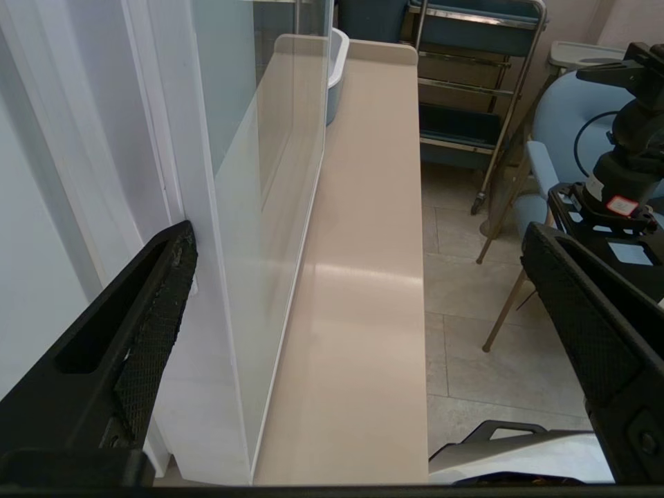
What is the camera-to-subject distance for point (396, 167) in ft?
1.84

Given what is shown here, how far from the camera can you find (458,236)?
2.11 m

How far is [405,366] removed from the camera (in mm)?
334

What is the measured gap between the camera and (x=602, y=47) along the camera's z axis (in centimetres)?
206.5

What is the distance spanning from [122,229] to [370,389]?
0.24 metres

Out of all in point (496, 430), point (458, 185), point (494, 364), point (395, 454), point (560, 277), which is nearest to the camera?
point (560, 277)

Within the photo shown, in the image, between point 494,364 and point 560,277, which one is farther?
point 494,364

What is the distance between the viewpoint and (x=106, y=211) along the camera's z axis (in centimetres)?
11.5

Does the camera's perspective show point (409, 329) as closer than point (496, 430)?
Yes

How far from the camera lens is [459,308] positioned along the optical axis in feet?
5.75

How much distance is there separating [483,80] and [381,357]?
8.079 feet

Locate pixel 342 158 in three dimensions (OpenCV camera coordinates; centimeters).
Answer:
(1.2, -11.5, 56.8)

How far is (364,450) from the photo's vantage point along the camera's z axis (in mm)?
283

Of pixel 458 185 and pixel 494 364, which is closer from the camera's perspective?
pixel 494 364

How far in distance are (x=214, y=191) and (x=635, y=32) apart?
257.1cm

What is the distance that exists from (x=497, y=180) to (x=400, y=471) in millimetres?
2270

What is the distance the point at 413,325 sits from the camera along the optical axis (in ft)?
1.20

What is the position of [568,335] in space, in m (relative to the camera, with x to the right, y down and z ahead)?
(0.054, 0.020, 0.103)

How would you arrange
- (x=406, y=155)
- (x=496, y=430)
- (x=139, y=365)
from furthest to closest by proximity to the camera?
(x=496, y=430) > (x=406, y=155) > (x=139, y=365)

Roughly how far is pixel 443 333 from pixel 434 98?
60.13 inches

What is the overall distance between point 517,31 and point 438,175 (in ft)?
2.61

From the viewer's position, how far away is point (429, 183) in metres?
2.42

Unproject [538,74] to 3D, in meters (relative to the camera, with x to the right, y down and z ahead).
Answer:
(1.027, -0.871, 2.254)
